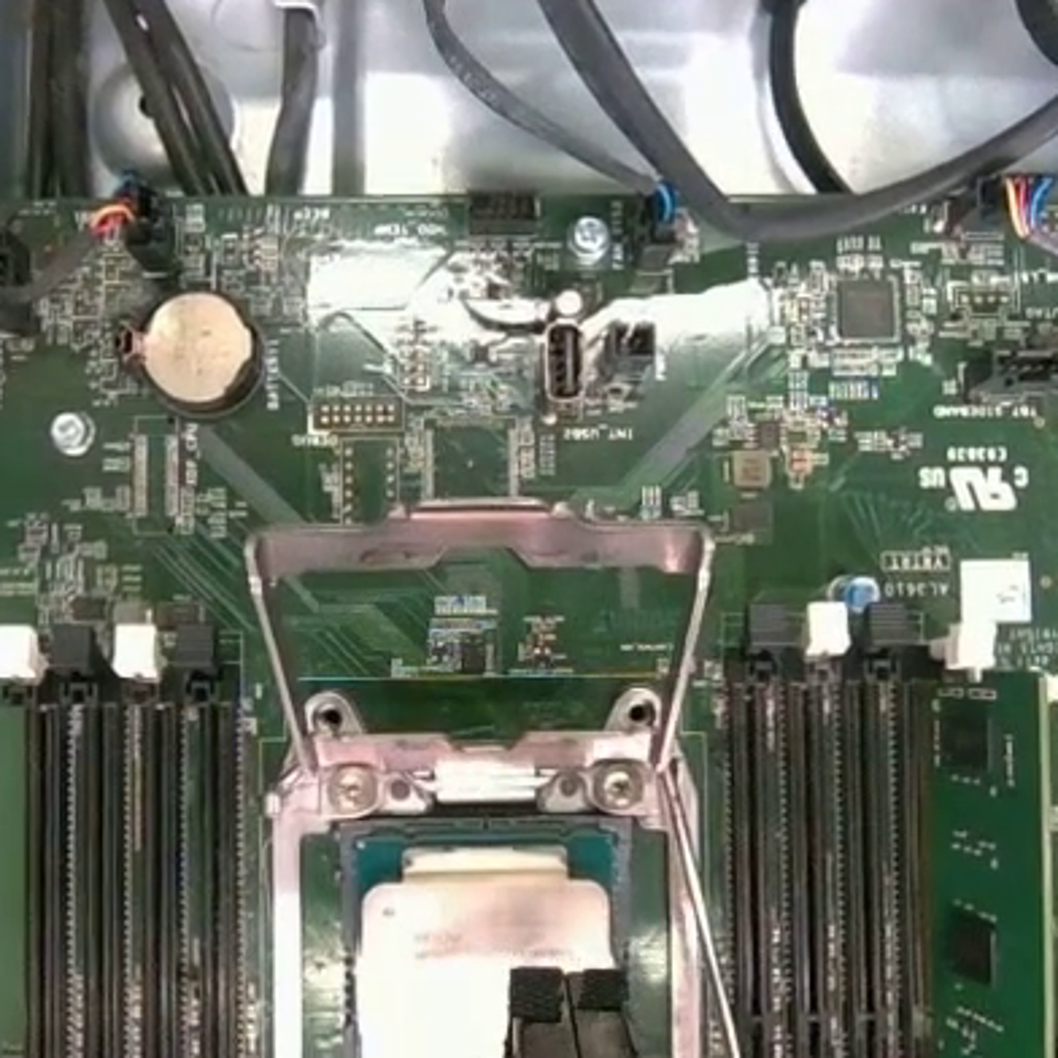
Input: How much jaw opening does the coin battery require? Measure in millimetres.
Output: About 23 mm, judging by the image.
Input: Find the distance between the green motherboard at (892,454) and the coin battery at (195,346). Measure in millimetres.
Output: About 127 mm.
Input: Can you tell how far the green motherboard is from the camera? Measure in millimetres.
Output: The depth is 197 mm.
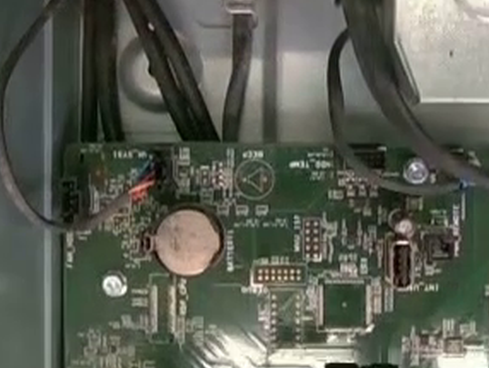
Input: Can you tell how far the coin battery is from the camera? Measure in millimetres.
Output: The depth is 206 mm.
